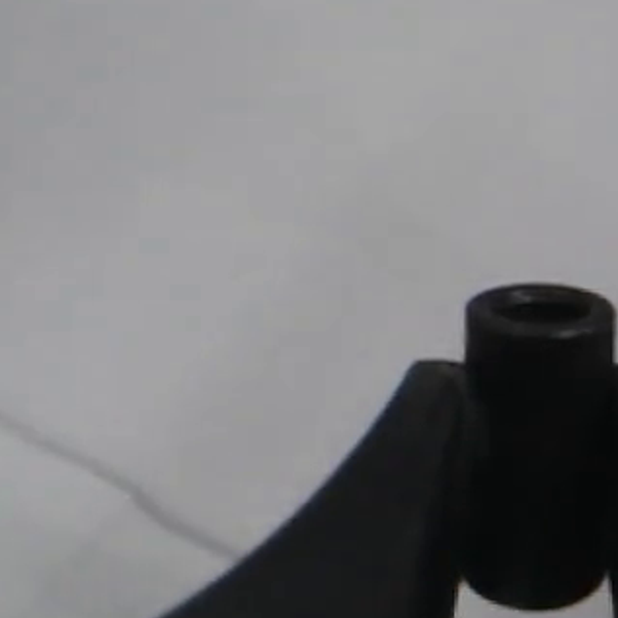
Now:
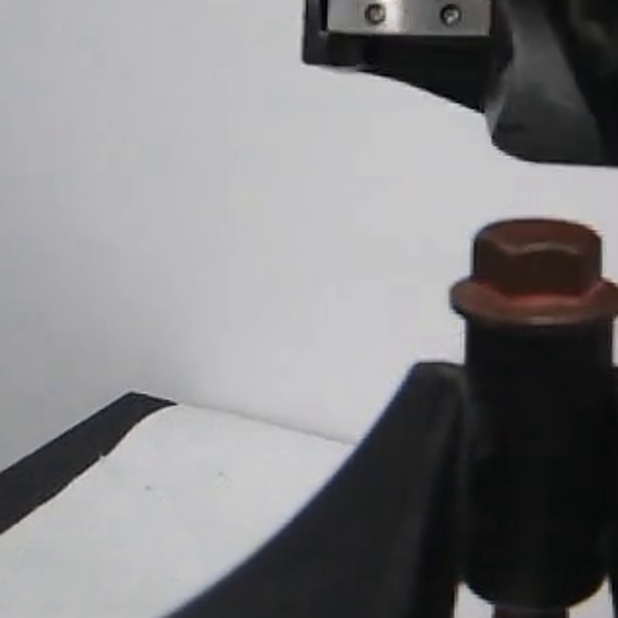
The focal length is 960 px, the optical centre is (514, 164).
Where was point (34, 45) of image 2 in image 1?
out of view
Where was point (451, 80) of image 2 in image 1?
moved
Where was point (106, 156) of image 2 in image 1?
out of view
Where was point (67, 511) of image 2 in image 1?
out of view
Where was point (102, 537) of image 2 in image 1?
out of view
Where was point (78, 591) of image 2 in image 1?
out of view
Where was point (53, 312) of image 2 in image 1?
out of view
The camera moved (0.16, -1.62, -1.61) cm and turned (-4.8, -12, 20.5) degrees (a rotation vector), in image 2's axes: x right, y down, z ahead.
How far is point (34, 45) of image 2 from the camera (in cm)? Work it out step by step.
Same point in image 1: out of view, so can't triangulate
Depth by eye ~ 78.1 cm
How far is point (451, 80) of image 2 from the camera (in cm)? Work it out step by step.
Same point in image 1: it moved, so can't triangulate
Depth by eye ~ 18.7 cm
